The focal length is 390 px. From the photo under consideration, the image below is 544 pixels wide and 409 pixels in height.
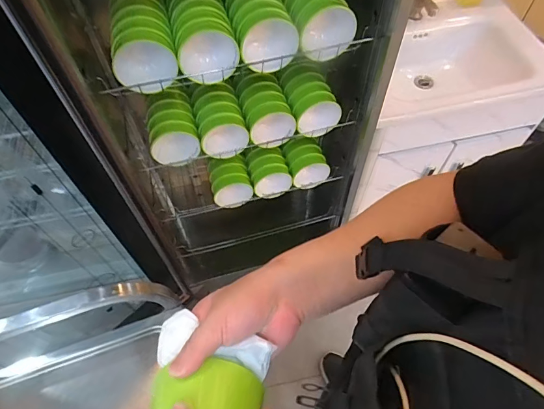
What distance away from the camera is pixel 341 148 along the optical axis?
1.112 m

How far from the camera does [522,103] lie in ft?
3.559

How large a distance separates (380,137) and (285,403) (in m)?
0.961

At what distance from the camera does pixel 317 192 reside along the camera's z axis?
4.207ft

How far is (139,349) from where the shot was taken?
2.457 feet

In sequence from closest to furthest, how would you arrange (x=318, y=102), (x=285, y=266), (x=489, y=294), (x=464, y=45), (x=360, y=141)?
(x=489, y=294)
(x=285, y=266)
(x=318, y=102)
(x=360, y=141)
(x=464, y=45)

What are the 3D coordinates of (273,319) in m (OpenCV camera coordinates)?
(0.002, 0.107, 0.364)

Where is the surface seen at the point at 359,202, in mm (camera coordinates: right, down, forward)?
(300, -8, 1337)

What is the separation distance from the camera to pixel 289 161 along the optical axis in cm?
112.8

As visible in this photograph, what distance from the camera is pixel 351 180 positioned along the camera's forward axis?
123.9 centimetres

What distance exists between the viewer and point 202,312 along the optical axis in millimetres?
376

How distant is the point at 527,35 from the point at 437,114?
52.9 centimetres

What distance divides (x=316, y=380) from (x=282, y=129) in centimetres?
95.8

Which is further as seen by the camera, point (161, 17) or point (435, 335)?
point (161, 17)

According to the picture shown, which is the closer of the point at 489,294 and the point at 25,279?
the point at 489,294

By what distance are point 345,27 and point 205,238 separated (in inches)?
44.79

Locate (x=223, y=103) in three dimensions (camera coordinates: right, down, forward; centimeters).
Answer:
(-11.3, -23.4, 90.6)

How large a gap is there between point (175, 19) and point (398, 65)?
835 mm

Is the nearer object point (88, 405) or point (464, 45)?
point (88, 405)

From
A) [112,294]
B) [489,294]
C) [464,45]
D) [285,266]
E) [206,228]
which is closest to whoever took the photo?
[489,294]

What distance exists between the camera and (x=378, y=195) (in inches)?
52.17

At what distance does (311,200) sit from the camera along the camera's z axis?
1302 millimetres

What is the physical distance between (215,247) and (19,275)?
587 mm
